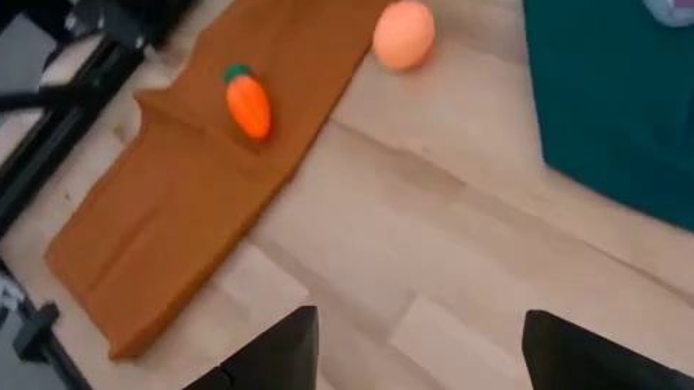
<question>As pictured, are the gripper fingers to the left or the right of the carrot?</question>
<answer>right</answer>
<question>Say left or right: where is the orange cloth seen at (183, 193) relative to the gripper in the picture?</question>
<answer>left</answer>
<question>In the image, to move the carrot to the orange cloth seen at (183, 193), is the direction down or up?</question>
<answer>down</answer>
